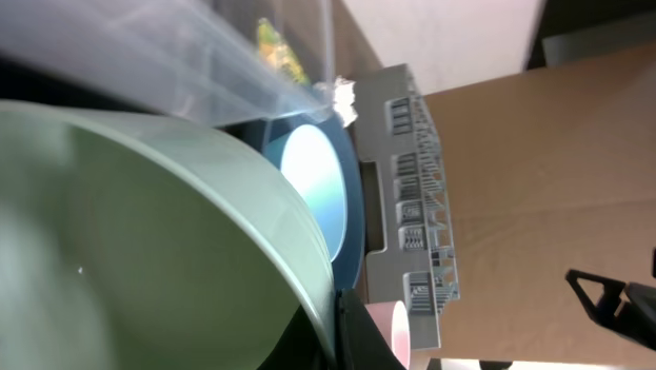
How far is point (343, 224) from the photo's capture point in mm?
337

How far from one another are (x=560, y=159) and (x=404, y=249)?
2.276ft

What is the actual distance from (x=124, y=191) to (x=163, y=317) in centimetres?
5.2

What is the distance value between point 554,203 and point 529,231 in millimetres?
100

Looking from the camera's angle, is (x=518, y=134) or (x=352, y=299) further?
(x=518, y=134)

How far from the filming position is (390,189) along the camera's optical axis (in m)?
0.56

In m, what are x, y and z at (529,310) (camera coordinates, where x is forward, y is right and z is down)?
(0.936, 0.555, 0.346)

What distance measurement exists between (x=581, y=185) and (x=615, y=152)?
11.7 cm

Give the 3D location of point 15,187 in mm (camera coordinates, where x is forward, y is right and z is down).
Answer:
(101, -93, 1)

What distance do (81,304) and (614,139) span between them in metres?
1.17

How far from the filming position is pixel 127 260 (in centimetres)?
12.9

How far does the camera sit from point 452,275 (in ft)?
3.08

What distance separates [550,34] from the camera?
934 mm

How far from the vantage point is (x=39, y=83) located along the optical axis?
0.14 metres

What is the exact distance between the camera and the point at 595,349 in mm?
868

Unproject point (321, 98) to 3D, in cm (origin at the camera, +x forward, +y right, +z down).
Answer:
(19.2, -0.4, -4.8)

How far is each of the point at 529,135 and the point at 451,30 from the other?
42.6 centimetres

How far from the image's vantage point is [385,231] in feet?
1.80

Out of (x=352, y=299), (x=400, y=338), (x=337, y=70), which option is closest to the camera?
(x=352, y=299)

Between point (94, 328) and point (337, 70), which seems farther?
point (337, 70)

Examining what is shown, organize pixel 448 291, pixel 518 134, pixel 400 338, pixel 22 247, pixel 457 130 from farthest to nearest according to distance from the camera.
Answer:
1. pixel 457 130
2. pixel 518 134
3. pixel 448 291
4. pixel 400 338
5. pixel 22 247

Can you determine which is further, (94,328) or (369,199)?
(369,199)

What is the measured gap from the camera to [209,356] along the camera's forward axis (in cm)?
13.3
